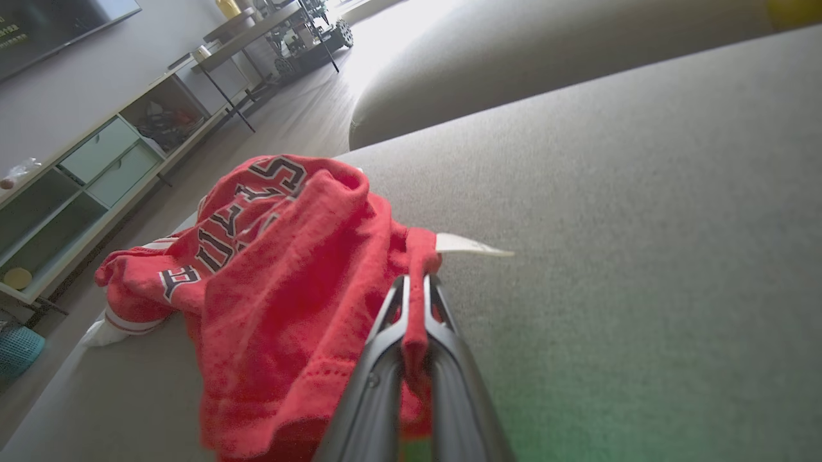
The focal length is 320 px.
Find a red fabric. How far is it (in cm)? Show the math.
Position in the image: (280, 310)
Edge pixels: (204, 388), (431, 233)
Size in pixels = sqrt((431 - 204)^2 + (388 - 233)^2) = 275 px
Physical size ≈ 10.6 cm
Depth = focal length * physical size / size in pixels = 320 * 10.6 / 275 = 12.3 cm
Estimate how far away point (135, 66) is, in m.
1.97
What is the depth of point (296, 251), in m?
0.13
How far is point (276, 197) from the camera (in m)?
0.24
